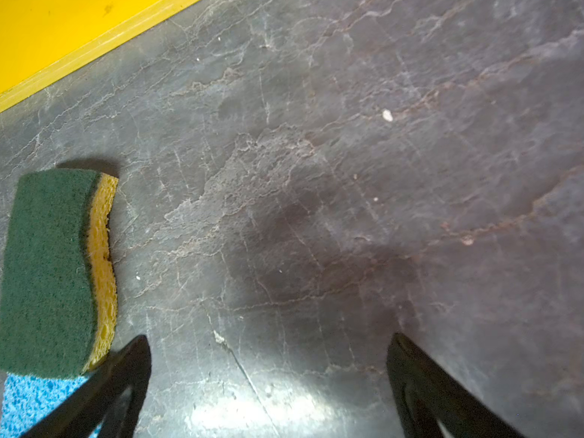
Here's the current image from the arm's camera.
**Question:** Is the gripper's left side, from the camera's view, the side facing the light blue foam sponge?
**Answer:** yes

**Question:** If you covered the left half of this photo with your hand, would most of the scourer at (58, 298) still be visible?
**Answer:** no

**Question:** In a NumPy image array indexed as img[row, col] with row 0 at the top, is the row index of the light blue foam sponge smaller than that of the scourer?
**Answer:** no

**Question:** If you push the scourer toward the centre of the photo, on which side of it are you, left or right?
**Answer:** left

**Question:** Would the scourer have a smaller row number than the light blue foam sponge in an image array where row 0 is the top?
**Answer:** yes

